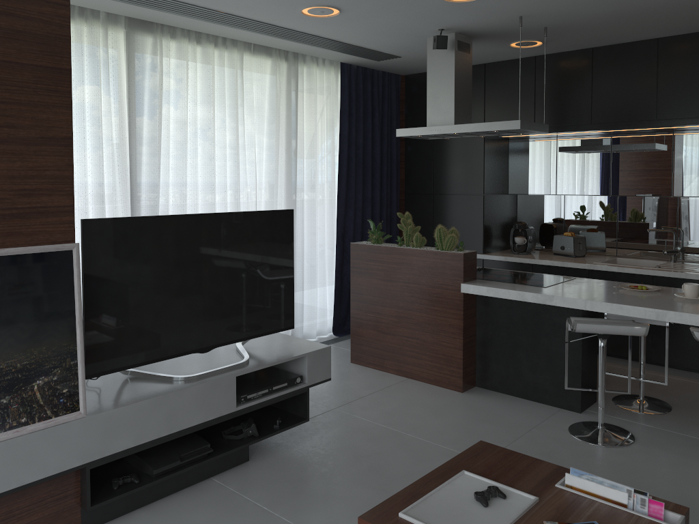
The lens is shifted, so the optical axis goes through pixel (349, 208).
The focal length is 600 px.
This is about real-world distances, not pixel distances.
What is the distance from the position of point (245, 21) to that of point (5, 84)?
2150 millimetres

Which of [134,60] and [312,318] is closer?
[134,60]

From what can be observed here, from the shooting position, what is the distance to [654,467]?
10.0ft

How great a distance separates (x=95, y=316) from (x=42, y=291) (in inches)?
14.6

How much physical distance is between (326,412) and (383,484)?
95 centimetres

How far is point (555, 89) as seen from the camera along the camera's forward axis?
5182mm

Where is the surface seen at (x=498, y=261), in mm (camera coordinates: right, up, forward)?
(1385, -496, 5599)

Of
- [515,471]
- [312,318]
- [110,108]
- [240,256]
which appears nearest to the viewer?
[515,471]

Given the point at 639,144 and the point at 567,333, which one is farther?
the point at 639,144

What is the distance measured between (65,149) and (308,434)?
6.80ft

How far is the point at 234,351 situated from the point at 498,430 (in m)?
1.60

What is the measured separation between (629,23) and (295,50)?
2.56m

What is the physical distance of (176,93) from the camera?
4.43 m

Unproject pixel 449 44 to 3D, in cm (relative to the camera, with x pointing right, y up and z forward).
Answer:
(74, 122, 448)

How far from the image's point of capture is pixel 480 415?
3741mm

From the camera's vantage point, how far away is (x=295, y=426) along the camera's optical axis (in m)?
3.57

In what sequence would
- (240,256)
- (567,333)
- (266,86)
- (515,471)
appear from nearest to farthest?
(515,471), (240,256), (567,333), (266,86)

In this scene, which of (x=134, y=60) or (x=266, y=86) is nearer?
(x=134, y=60)

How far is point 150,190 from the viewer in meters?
4.27

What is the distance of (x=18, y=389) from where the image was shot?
2.25 meters

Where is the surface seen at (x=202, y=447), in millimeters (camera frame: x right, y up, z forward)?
(-702, -1144, 2876)

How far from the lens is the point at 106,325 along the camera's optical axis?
8.82 ft

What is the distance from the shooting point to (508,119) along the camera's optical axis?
5486 millimetres
